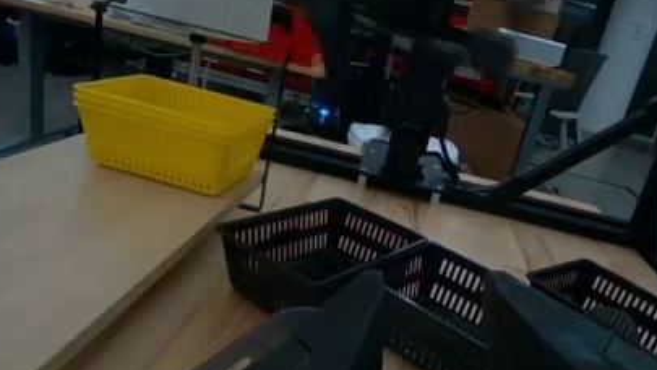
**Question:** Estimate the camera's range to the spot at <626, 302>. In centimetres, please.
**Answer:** 47.1

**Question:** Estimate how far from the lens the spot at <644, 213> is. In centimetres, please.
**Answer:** 70.9

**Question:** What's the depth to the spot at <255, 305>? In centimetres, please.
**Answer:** 42.1

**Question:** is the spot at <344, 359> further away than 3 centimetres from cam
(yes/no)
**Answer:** Yes

